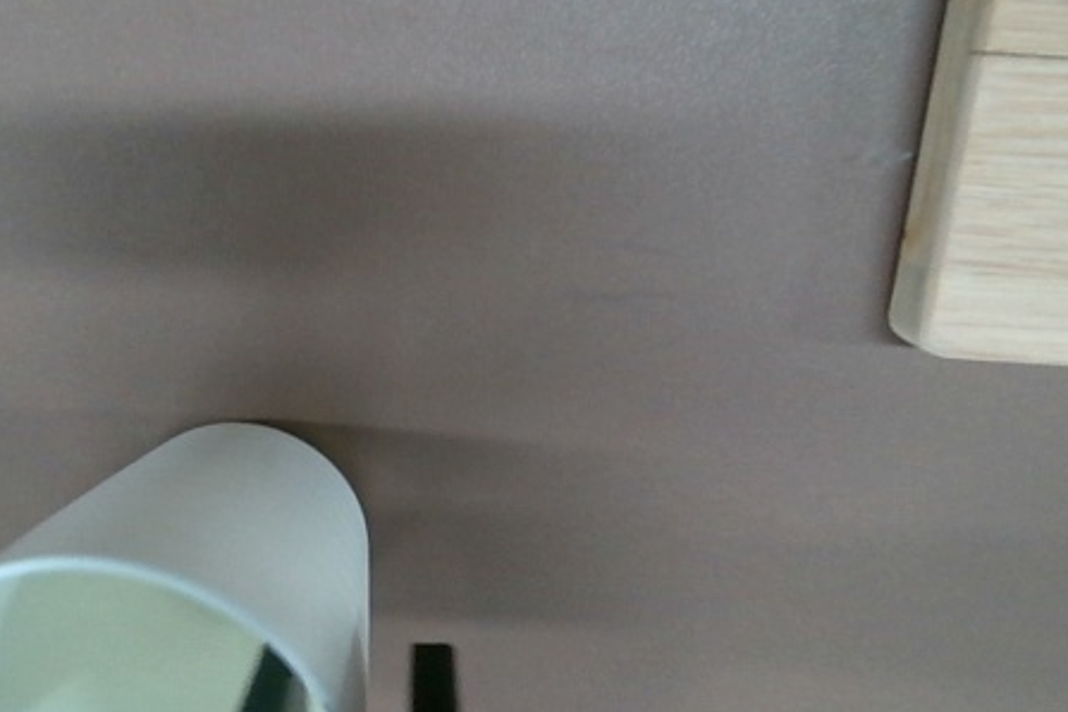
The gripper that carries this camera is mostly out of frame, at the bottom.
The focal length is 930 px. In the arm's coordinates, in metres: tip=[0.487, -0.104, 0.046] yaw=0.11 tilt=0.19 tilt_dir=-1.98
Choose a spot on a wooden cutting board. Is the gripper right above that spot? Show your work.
Wooden cutting board: at (1042, 218)
Where the gripper would land: (357, 691)
Gap right in the image ~ 0.123 m
Gap up in the image ~ 0.079 m
Image right, in the arm's axes = (cos(yaw), sin(yaw)) = (cos(0.11), sin(0.11)) = (0.994, 0.110)
Image up, in the arm's axes = (-sin(yaw), cos(yaw)) = (-0.110, 0.994)
Move = gap right * image right + gap up * image up = 0.123 * (0.994, 0.110) + 0.079 * (-0.110, 0.994) = (0.114, 0.092) m
Goal = tip + move = (0.487, -0.104) + (0.114, 0.092) = (0.601, -0.012) m
Distance to move = sqrt(0.114**2 + 0.092**2) = 0.146 m
Lined up (within 0.02 m)? 0.146 >= 0.02, so no
